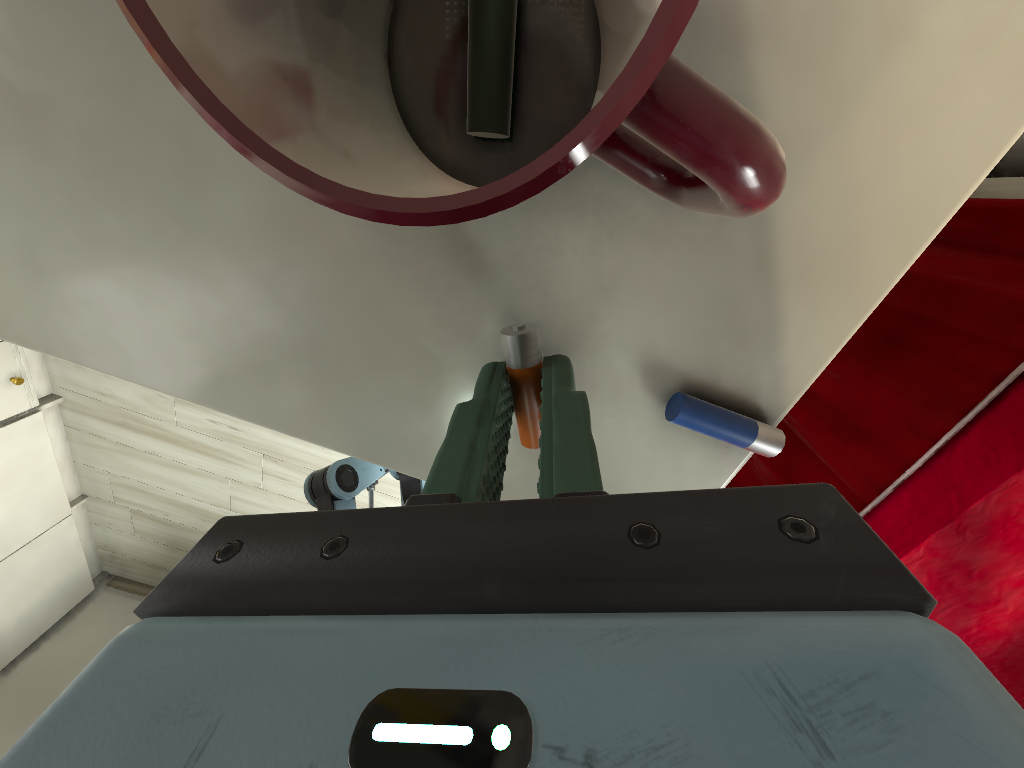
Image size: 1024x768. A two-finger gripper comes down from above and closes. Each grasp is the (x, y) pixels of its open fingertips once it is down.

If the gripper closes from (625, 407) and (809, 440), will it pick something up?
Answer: Yes

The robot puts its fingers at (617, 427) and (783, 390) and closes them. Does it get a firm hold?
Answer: No

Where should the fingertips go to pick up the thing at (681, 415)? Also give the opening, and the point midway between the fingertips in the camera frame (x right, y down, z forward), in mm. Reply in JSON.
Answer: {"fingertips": [[700, 448], [743, 385]], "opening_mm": 36, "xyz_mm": [95, 16, 171]}

